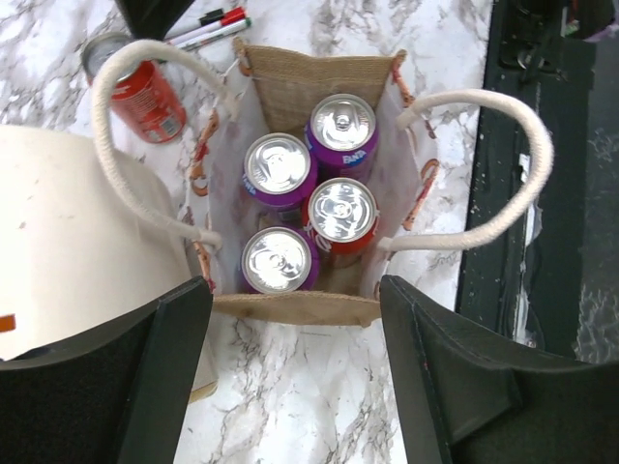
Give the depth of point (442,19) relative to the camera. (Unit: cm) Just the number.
47.6

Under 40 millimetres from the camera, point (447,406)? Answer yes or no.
no

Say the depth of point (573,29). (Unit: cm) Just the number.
47.4

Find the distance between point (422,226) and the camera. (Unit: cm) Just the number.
41.8

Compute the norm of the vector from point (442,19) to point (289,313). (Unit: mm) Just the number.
416

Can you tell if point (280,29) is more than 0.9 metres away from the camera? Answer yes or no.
no

